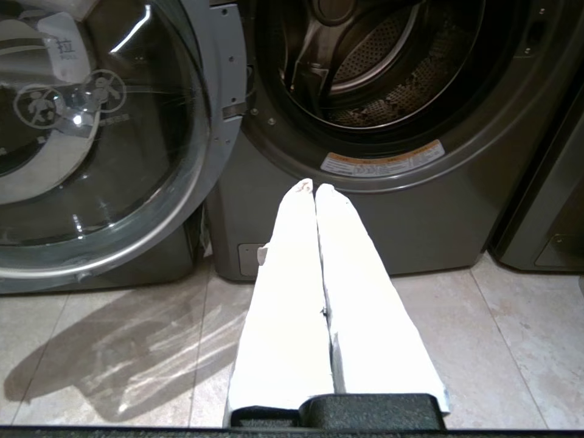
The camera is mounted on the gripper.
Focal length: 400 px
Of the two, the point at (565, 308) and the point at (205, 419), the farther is the point at (565, 308).
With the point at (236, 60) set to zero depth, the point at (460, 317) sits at 14.4 in.
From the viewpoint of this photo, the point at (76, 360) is 32.0 in away.
